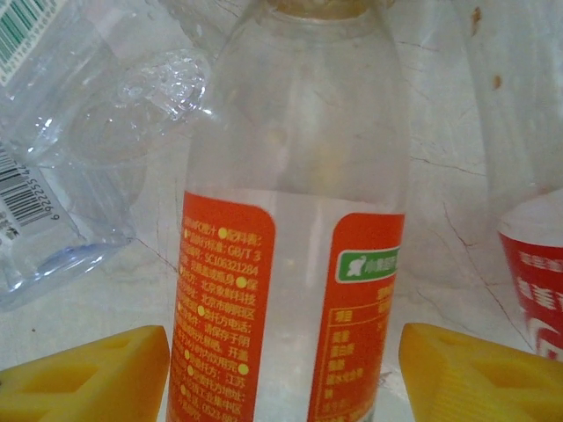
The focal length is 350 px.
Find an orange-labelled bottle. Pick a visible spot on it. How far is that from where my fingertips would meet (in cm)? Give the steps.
Where the fingertips would meet: pixel (282, 342), depth ≈ 9.3 cm
Orange-labelled bottle: pixel (290, 264), depth ≈ 6.9 cm
Ahead = object depth - fingertip depth = 6.9 - 9.3 = -2.4 cm
Right of the fingertips ≈ 0.1 cm
Down from the fingertips ≈ -2.5 cm
Distance = sqrt(ahead^2 + right^2 + down^2) = sqrt((-2.4)^2 + 0.1^2 + (-2.5)^2) = 3.5 cm
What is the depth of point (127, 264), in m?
0.149
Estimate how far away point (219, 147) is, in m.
0.079
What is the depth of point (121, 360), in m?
0.070
